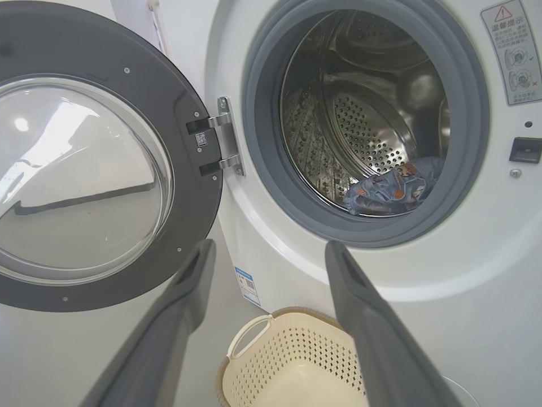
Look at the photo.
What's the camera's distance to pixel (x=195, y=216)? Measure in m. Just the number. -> 0.478
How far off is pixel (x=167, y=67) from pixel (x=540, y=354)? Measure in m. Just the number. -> 0.556
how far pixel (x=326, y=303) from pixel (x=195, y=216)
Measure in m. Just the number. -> 0.273
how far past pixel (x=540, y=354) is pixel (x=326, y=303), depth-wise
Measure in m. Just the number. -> 0.201
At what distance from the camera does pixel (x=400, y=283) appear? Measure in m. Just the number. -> 0.381
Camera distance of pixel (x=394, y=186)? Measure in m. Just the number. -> 0.436
